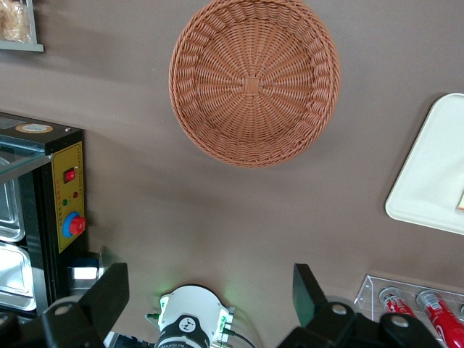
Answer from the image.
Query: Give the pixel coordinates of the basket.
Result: <254, 81>
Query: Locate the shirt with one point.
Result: The camera can't see the shirt from here.
